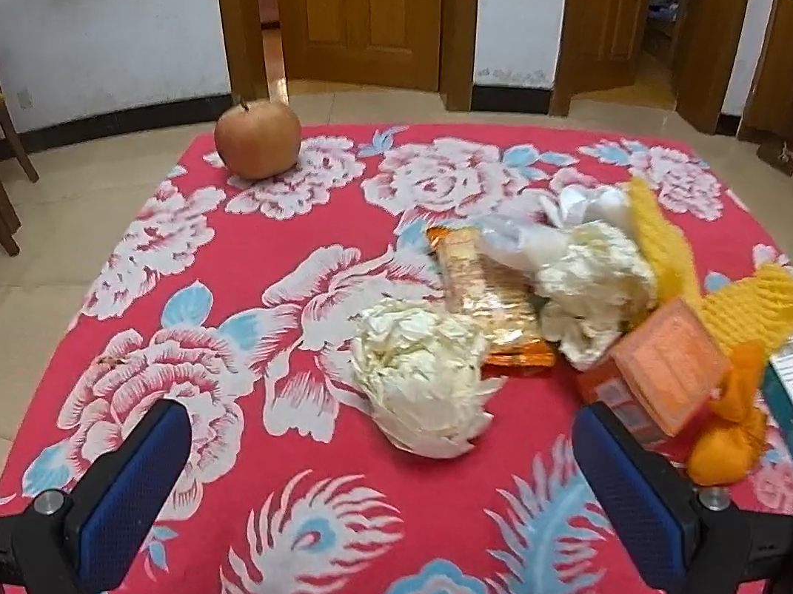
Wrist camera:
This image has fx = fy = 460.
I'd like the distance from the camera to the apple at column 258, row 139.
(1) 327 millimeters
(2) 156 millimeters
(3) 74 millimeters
1
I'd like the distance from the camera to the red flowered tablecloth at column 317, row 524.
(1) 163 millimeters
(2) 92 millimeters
1
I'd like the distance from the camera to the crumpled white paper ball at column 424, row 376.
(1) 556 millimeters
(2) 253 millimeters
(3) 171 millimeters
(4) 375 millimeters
3
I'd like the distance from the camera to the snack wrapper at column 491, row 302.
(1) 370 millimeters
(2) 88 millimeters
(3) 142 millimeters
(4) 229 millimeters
4
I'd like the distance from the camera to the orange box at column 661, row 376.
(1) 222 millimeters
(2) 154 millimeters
2
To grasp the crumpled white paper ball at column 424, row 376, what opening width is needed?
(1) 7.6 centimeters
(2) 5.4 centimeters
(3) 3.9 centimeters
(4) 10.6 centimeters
2
